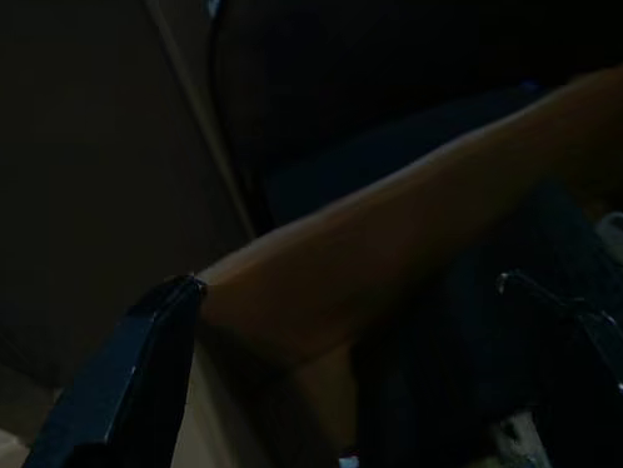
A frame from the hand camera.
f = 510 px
Is point column 390, row 289 or is point column 253, row 38 the farther one from the camera?
Answer:
point column 390, row 289
Tell me whether point column 349, row 0 is closer to the camera than point column 310, row 421. (yes/no)
Answer:
yes
How far away does point column 343, row 371 sit from the point where this was shot?
Answer:
about 46.9 cm
How far into the scene is point column 245, row 448, counting from the camera?
Answer:
about 31.9 cm
Report the depth value at point column 614, row 232.
Answer:
about 32.6 cm
